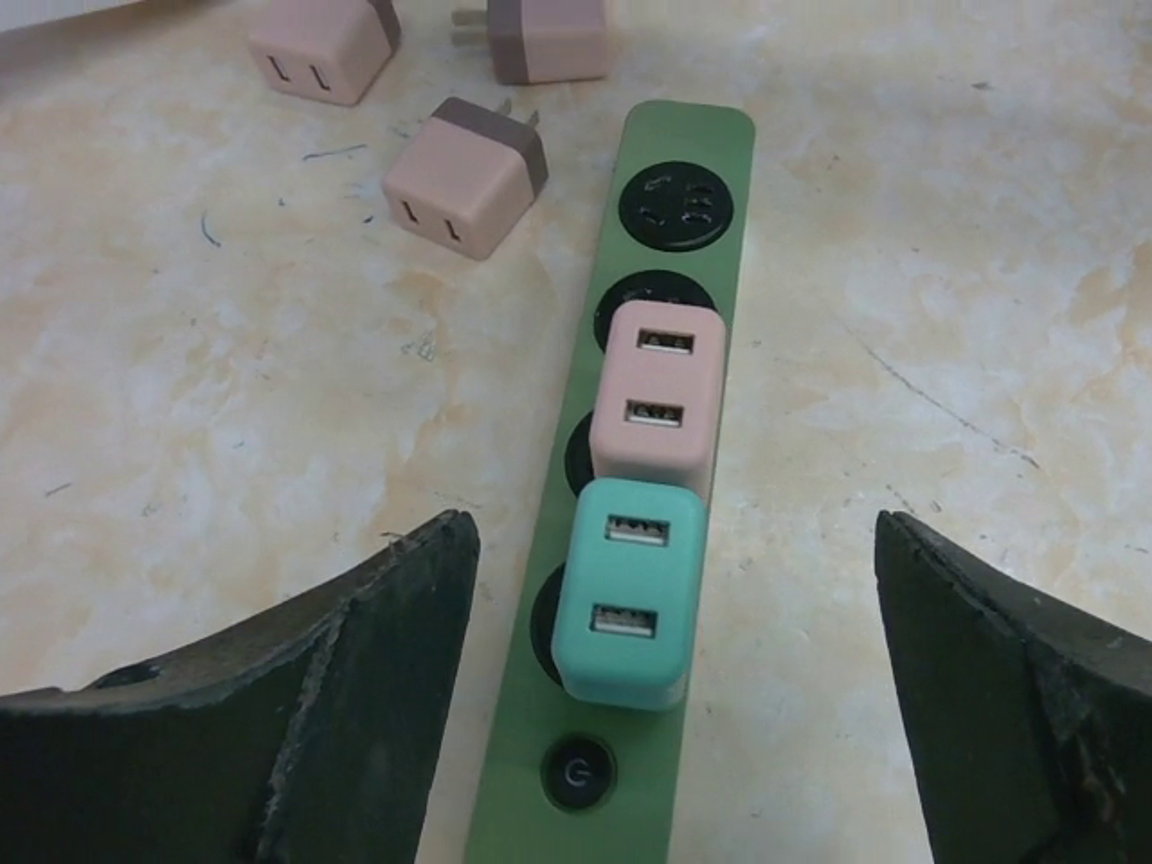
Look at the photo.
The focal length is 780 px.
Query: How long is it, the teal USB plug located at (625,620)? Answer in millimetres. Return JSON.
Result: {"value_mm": 44}
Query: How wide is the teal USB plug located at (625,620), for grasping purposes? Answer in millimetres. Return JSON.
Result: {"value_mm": 26}
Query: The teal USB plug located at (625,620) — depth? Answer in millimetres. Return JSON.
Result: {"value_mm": 149}
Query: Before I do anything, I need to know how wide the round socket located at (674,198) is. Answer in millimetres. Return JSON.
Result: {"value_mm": 36}
